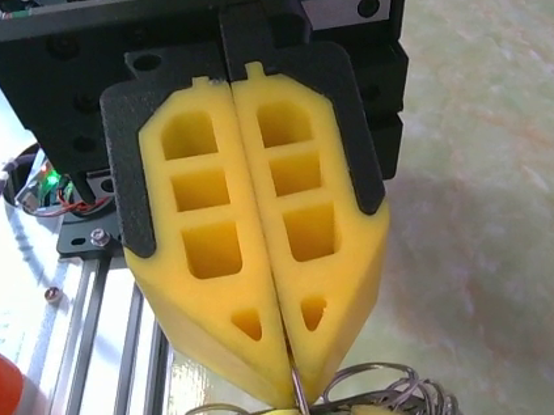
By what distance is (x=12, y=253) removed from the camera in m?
0.398

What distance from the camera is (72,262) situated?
0.383 m

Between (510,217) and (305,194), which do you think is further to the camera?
(510,217)

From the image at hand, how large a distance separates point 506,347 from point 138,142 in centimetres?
27.0

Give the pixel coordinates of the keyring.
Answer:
(381,385)

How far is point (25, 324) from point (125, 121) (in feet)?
0.995

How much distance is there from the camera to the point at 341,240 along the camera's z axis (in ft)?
0.316

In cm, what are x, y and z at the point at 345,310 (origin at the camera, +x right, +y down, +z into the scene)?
(1.2, 1.9, 9.1)

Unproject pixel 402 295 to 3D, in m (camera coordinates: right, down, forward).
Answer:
(0.082, 0.057, 0.327)

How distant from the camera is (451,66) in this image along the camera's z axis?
471 millimetres

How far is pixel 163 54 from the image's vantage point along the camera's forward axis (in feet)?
0.377

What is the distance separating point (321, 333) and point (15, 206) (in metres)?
0.404

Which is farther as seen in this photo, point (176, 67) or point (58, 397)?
point (58, 397)

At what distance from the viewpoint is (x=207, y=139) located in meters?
0.107

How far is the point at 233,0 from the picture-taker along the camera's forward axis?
4.71 inches

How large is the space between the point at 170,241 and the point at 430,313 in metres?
0.257

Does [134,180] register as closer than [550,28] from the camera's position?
Yes

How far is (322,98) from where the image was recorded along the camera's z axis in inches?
4.16
